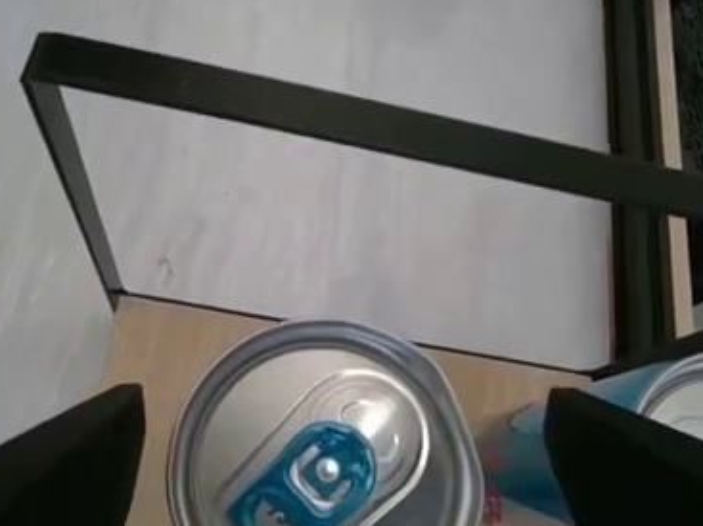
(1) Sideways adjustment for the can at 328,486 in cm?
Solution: Left 0.3 cm.
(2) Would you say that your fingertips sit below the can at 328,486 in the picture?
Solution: No.
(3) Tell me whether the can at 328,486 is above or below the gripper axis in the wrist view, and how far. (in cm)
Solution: Down 2.3 cm.
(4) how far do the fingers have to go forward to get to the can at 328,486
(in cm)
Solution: 0.9 cm.
